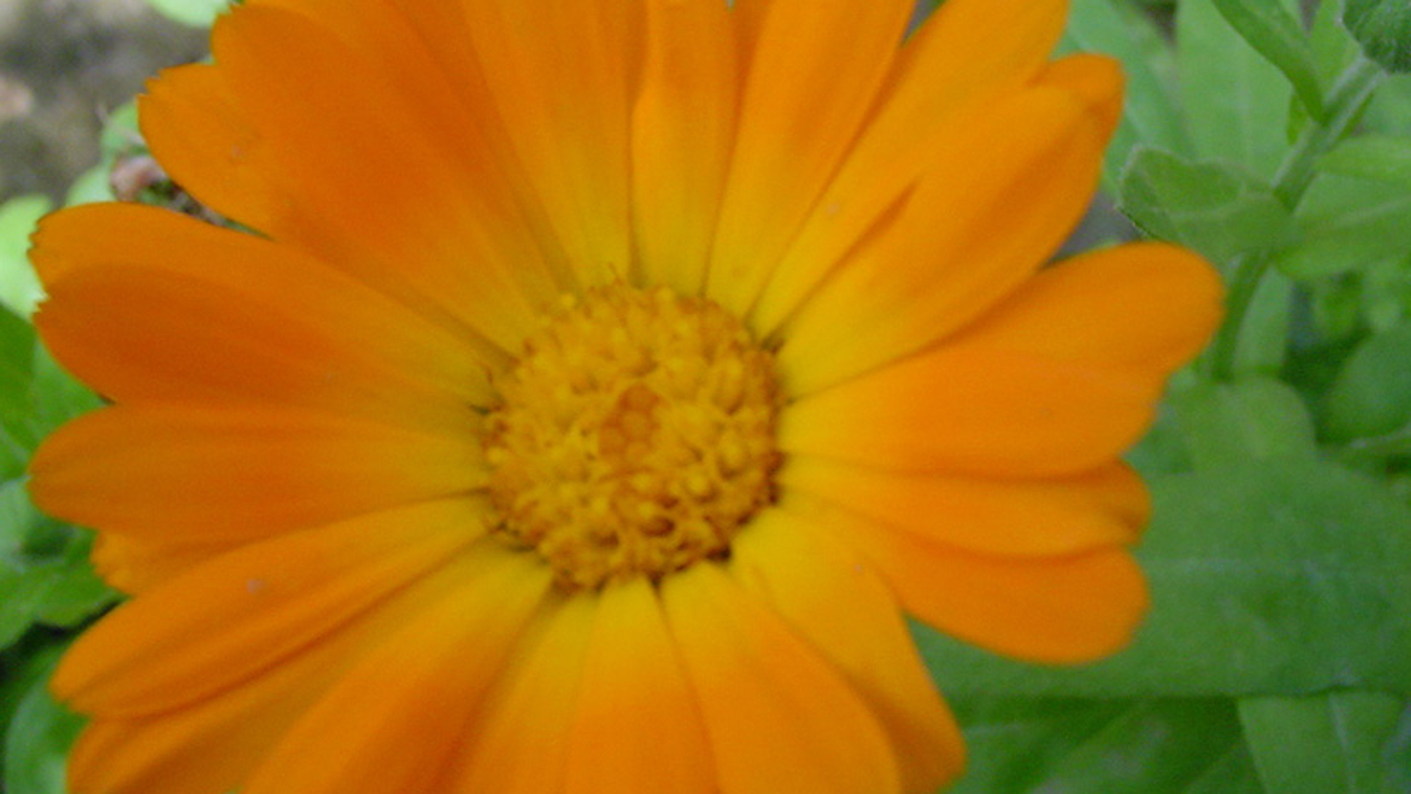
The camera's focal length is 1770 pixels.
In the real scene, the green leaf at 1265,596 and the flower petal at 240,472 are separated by 6 cm, point to point.
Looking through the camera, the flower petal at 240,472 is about 9 cm away.
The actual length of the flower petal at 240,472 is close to 2 cm.
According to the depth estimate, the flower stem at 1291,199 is 11 cm from the camera.
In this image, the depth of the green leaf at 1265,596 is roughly 10 cm.
